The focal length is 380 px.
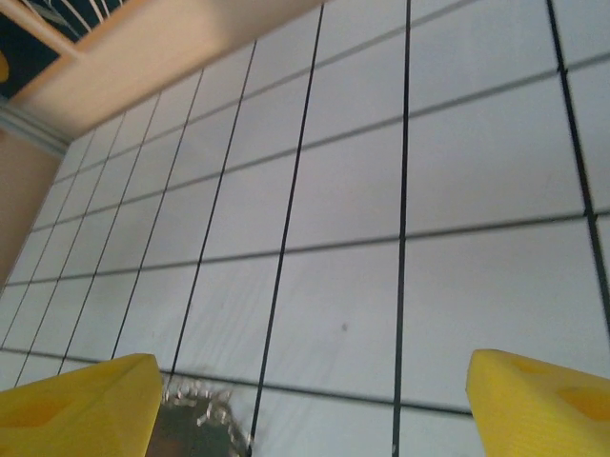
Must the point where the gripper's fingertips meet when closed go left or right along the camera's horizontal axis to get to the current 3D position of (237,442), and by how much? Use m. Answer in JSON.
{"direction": "left", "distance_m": 0.047}

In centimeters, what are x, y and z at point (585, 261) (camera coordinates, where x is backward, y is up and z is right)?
(-18.3, -1.4, 13.8)

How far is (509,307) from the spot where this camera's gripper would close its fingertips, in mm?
145

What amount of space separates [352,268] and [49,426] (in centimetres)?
21.1

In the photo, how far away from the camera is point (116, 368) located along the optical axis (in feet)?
0.264

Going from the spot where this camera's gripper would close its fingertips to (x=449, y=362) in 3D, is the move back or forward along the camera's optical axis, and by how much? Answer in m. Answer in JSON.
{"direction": "forward", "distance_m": 0.107}

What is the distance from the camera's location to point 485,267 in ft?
0.685

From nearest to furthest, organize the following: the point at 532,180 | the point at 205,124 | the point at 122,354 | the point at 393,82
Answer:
1. the point at 532,180
2. the point at 393,82
3. the point at 122,354
4. the point at 205,124

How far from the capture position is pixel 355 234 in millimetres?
268

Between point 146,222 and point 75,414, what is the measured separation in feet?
1.360

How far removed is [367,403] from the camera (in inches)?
8.46

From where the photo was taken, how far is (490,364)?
0.269ft

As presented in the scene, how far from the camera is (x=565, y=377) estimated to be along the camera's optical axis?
0.238 feet

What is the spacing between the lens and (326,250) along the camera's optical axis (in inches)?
10.92

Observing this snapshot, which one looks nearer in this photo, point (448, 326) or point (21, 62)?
point (448, 326)

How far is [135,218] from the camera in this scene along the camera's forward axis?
0.467 meters

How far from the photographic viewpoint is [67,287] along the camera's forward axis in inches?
19.61

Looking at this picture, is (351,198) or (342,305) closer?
(342,305)

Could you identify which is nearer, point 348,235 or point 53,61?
point 348,235

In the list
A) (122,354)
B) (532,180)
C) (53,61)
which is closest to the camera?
(532,180)

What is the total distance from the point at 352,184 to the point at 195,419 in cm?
21.3

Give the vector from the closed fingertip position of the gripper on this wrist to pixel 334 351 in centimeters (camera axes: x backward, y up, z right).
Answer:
(-14.8, -4.2, 1.7)

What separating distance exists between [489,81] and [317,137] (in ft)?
0.460

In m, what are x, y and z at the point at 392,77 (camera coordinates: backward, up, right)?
(-0.311, 0.129, 0.073)

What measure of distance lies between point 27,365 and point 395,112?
52.9cm

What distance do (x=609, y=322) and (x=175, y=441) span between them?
0.287m

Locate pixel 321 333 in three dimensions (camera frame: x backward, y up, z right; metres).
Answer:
(-0.251, -0.068, 0.011)
